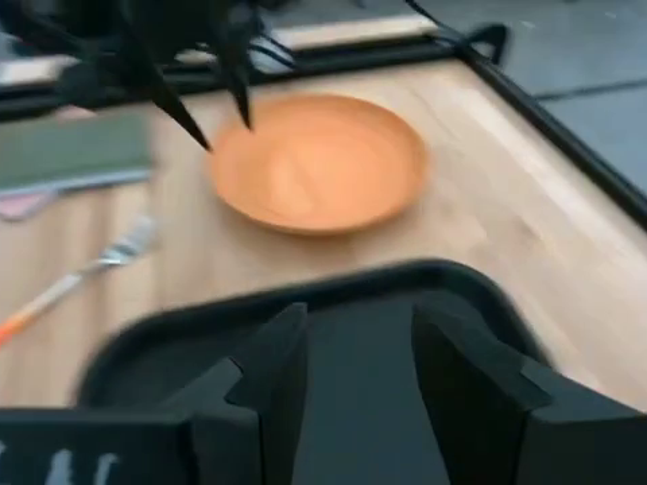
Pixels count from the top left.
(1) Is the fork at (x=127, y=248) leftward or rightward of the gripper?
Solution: left
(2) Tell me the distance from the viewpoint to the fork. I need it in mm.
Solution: 424
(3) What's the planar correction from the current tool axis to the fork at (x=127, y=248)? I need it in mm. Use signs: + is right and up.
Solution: [-196, -98]
